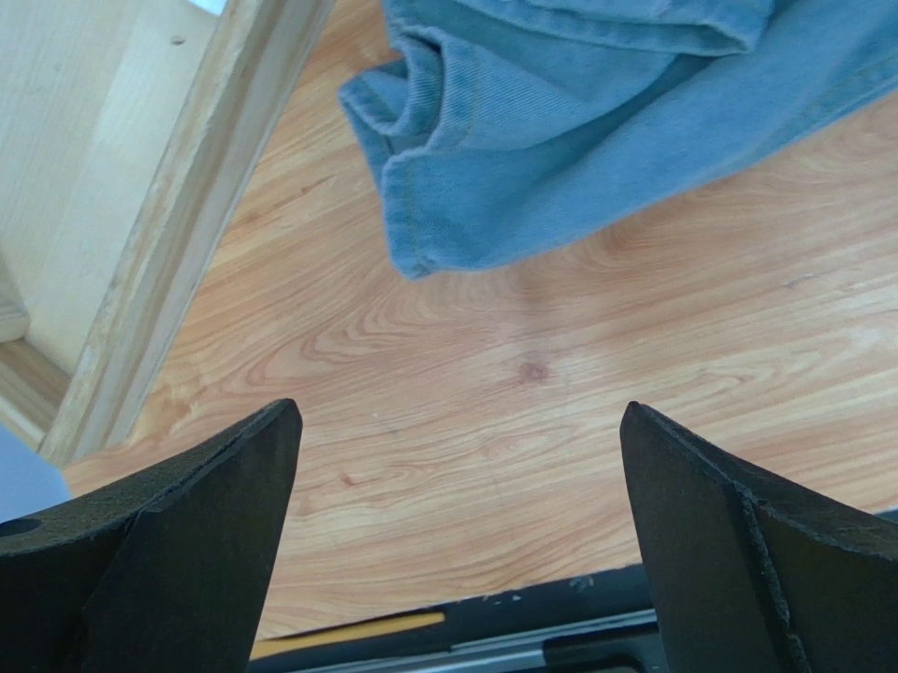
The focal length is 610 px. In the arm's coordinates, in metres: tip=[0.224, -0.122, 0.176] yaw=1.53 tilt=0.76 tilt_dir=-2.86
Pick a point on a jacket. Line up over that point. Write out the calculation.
Jacket: at (529, 181)
Where the gripper would land: (557, 329)
Gap right in the picture ≈ -0.013 m
Gap up in the picture ≈ 0.073 m
Picture right, in the arm's axes = (cos(yaw), sin(yaw)) = (cos(1.53), sin(1.53)) = (0.041, 0.999)
Picture up, in the arm's axes = (-sin(yaw), cos(yaw)) = (-0.999, 0.041)
Move = gap right * picture right + gap up * picture up = -0.013 * (0.041, 0.999) + 0.073 * (-0.999, 0.041) = (-0.073, -0.010) m
Target = tip + move = (0.224, -0.122) + (-0.073, -0.010) = (0.151, -0.132) m
Length of the move = sqrt((-0.073)^2 + (-0.010)^2) = 0.074 m
Lined up to begin with (within 0.02 m)? 0.074 >= 0.02, so no
